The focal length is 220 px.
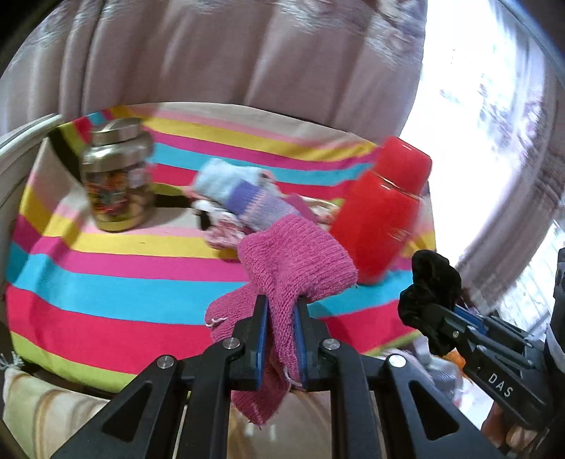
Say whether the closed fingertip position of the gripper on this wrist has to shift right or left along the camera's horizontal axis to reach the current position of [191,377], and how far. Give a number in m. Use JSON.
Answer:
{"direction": "left", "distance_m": 0.031}

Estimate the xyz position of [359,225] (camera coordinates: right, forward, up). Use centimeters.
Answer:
(11.4, 29.5, 2.3)

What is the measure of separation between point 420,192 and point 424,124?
70.5 cm

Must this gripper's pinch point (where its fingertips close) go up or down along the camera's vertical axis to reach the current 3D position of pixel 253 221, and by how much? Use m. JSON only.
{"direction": "up", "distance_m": 0.066}

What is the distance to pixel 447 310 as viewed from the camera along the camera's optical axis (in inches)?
4.82

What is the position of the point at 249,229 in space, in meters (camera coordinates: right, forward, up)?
(-0.047, 0.342, 0.020)

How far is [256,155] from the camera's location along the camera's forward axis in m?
0.579

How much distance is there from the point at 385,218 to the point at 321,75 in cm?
49.7

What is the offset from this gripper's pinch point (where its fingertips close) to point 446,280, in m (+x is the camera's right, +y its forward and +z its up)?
(0.133, 0.003, 0.004)

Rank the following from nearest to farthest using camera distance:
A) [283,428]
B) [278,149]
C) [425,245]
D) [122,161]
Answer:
[283,428] < [122,161] < [425,245] < [278,149]

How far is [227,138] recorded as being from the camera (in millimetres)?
546

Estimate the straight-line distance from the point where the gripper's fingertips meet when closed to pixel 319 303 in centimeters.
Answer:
18.1

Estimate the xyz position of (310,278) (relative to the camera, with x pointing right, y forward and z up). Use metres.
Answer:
(0.017, 0.117, -0.020)

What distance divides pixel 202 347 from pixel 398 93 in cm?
78.3

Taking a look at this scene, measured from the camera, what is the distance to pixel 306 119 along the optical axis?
604mm

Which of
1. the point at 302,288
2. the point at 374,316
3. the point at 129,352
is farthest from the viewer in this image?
the point at 374,316

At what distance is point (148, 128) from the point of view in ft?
1.471

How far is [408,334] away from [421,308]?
0.637 feet

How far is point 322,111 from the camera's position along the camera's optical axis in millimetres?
592

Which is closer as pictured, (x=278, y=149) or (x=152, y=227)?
(x=152, y=227)

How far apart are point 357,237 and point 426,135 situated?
0.789 m

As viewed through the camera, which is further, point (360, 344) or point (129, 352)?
point (360, 344)

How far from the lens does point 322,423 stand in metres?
0.150

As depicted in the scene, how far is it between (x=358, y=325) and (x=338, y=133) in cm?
59.6

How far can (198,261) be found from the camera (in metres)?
0.298

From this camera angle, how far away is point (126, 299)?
21.6 cm

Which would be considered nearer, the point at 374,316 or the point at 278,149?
the point at 374,316
